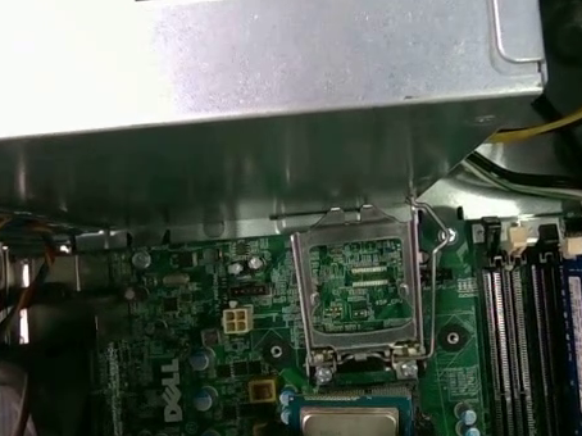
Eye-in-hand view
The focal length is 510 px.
Let me know how far beyond the silver power supply box @ column 232, row 57 the green motherboard @ column 167, row 353 sits along the viewing direction.
A) 13.9 centimeters
B) 6.5 centimeters
C) 4.4 centimeters
D) 9.5 centimeters
Answer:
A) 13.9 centimeters
How far is the point at column 192, row 207 from me, looking through this camera?
A) 17.8 centimeters
B) 10.8 centimeters
C) 29.2 centimeters
D) 6.6 centimeters
Answer:
A) 17.8 centimeters
So how far away from us is the point at column 349, row 362 in this picture?
A) 20.9 centimeters
B) 11.5 centimeters
Answer:
A) 20.9 centimeters
Which has the larger depth value, the point at column 372, row 127 or the point at column 127, row 305?
A) the point at column 372, row 127
B) the point at column 127, row 305
Answer:
B) the point at column 127, row 305
distance from camera to the point at column 310, row 9?
A) 13.5 centimeters
B) 8.0 centimeters
Answer:
B) 8.0 centimeters
Find the distance between the green motherboard @ column 167, row 353 and the silver power supply box @ column 232, row 57.
A) 11.3 centimeters
B) 16.8 centimeters
Answer:
B) 16.8 centimeters
depth check: the point at column 30, row 30 vs the point at column 517, row 367, which is farther
A) the point at column 30, row 30
B) the point at column 517, row 367
Answer:
B) the point at column 517, row 367
